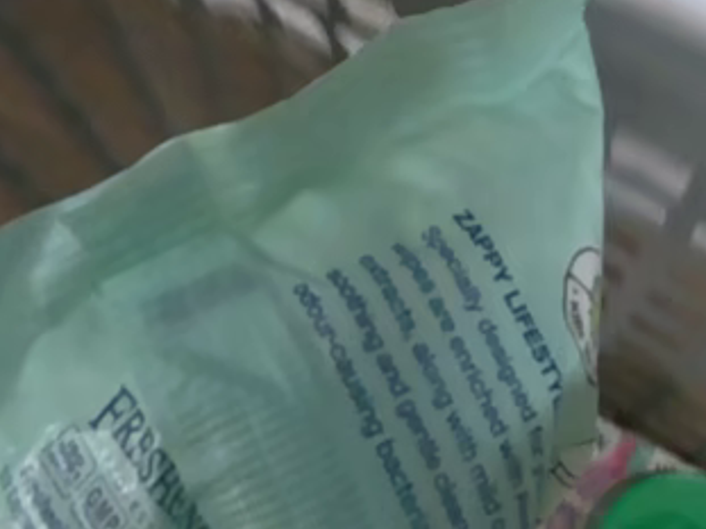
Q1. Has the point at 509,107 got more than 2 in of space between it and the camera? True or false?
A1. true

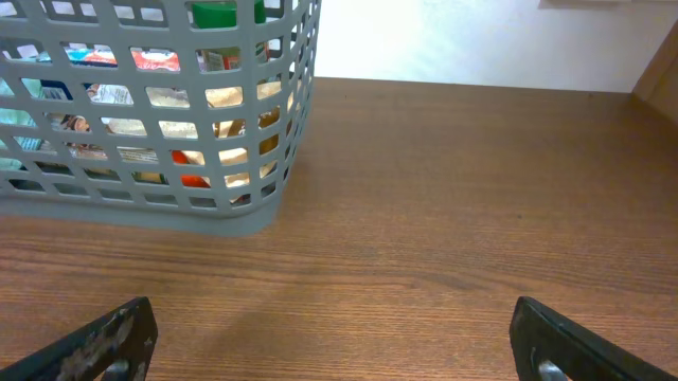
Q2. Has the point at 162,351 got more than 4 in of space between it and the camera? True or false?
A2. true

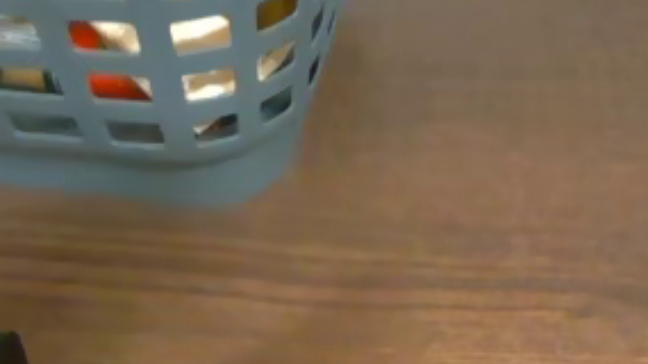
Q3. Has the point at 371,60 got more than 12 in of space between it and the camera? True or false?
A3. true

